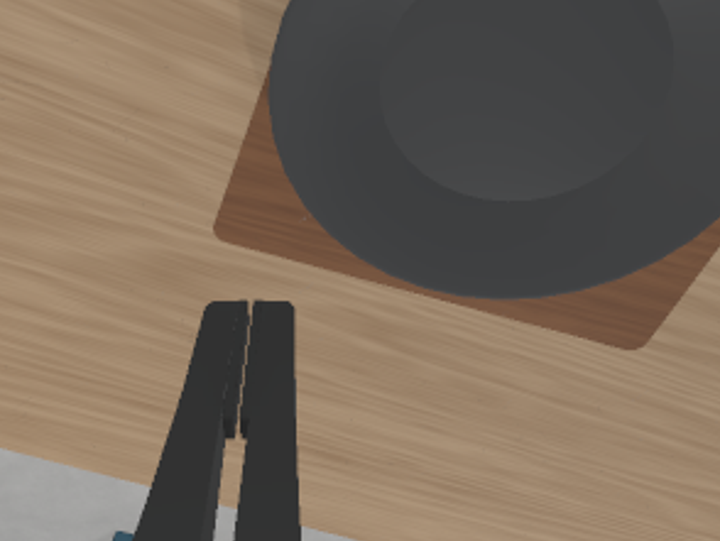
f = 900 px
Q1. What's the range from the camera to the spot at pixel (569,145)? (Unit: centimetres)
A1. 43.7 cm

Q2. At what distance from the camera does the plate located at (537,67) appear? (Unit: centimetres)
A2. 40.8 cm

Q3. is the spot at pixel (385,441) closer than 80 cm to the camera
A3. yes

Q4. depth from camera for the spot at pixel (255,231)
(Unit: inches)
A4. 18.7 in

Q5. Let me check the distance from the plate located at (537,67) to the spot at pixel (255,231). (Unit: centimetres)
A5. 16.8 cm

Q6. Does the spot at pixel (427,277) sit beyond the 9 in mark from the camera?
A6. yes

